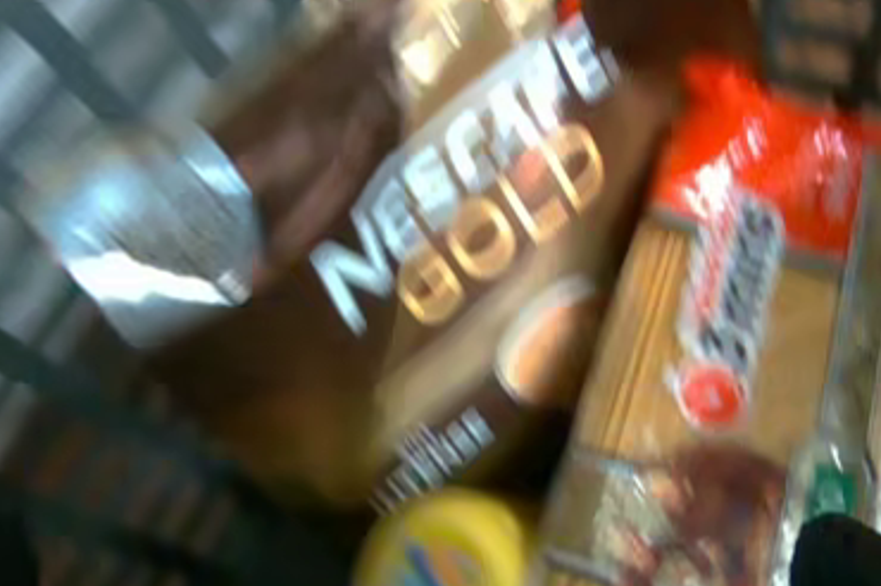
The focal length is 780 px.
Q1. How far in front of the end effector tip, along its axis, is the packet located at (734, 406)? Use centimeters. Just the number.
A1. 9.2

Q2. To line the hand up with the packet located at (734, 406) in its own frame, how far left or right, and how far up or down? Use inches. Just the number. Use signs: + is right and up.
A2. [3.3, -1.7]

